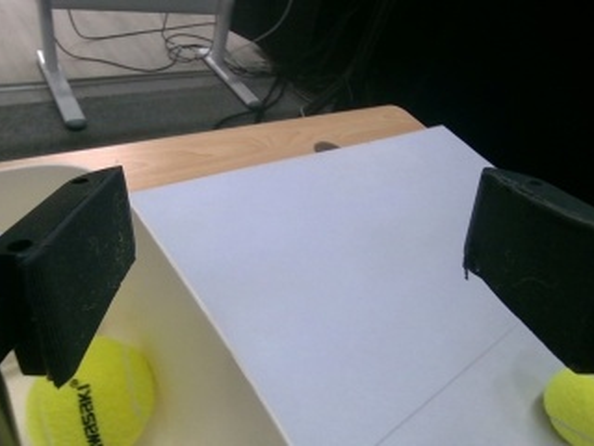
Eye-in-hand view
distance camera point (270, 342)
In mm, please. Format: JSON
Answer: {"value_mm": 320}
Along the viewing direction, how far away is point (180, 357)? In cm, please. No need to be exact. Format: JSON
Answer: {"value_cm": 19}
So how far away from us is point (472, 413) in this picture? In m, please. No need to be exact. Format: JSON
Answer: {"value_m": 0.34}
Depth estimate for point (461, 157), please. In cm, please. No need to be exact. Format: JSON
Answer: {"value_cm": 67}
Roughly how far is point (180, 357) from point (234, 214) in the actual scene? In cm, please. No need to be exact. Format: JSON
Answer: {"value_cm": 23}
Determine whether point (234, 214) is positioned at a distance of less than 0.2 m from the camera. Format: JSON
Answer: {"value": false}
